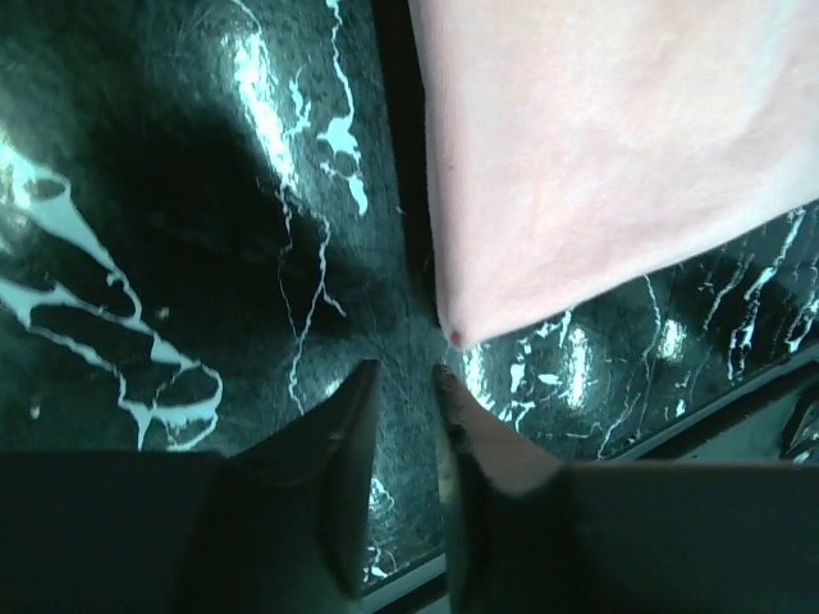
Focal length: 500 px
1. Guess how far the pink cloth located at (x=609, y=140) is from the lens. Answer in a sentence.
The depth is 0.149m.
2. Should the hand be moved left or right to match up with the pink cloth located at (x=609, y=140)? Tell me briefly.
Right for the pink cloth located at (x=609, y=140).
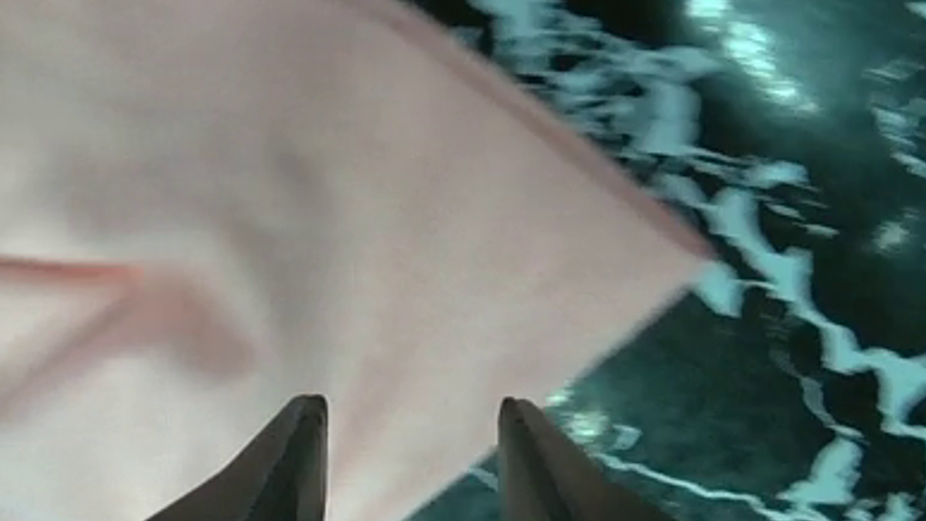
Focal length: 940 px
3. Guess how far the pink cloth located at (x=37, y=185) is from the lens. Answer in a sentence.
The depth is 0.181m.
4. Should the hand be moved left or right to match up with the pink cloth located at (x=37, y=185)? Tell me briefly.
Left for the pink cloth located at (x=37, y=185).
